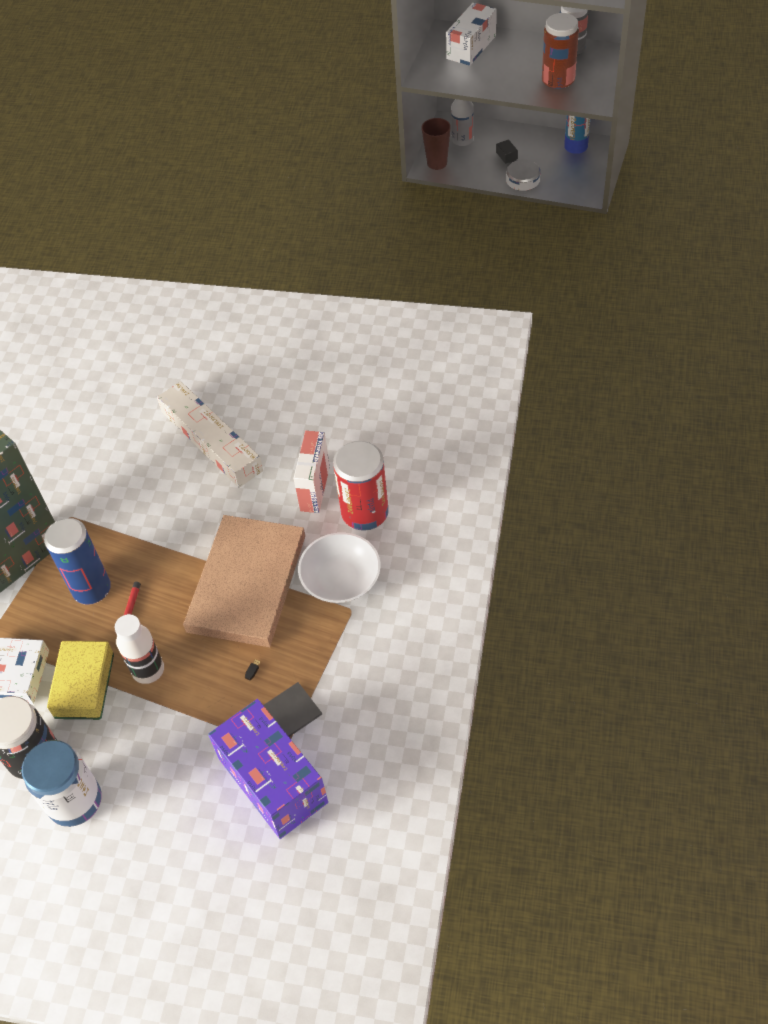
The bowl — how wide is it in reality, in feet?
=> 0.4
how far the bowl near (339, 567) from the tile near (293, 709)
Answer in feet.
=> 0.7
need distance the box near (312, 471) to the jar near (20, 732)
Answer in feet.
=> 1.6
distance camera the tile near (293, 709)
Answer in feet.
=> 4.9
